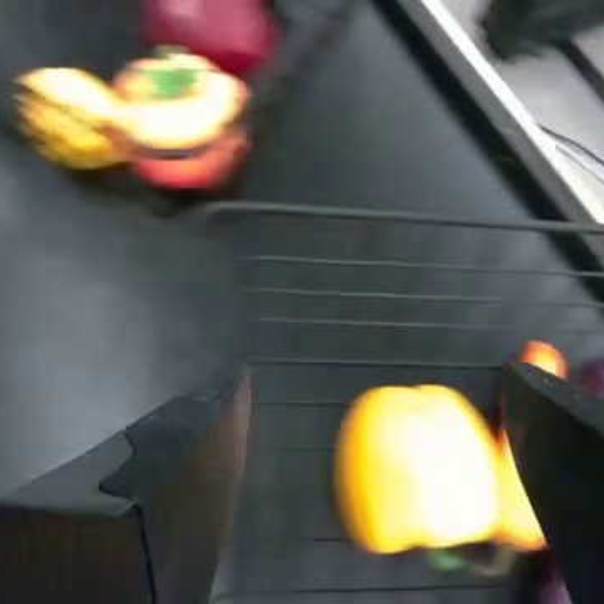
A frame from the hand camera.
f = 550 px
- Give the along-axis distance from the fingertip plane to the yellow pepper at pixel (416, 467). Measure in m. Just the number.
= 0.117
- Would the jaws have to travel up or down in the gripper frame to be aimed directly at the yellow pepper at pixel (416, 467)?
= down
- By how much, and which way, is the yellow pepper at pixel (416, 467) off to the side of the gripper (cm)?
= right: 2.6
